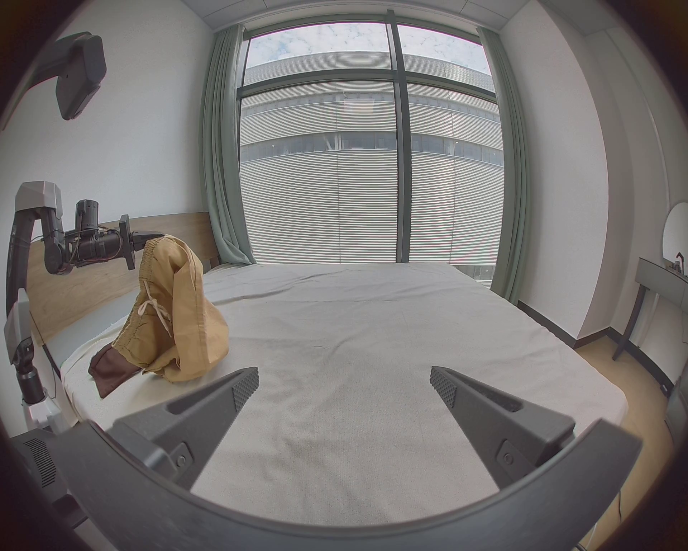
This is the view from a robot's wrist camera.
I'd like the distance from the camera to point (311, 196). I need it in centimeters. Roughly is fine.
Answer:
around 141 centimeters
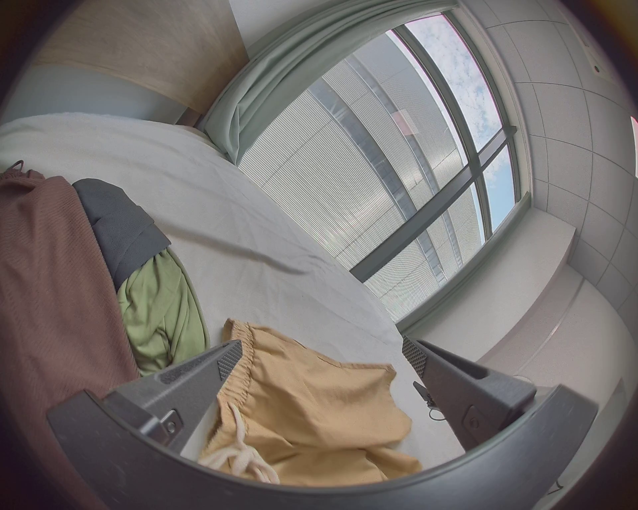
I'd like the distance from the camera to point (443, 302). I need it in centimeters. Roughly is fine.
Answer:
around 168 centimeters
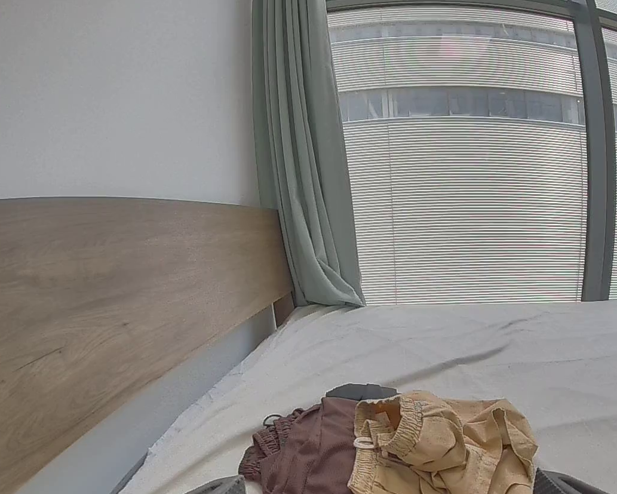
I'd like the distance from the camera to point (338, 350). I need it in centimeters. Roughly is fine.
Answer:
around 90 centimeters
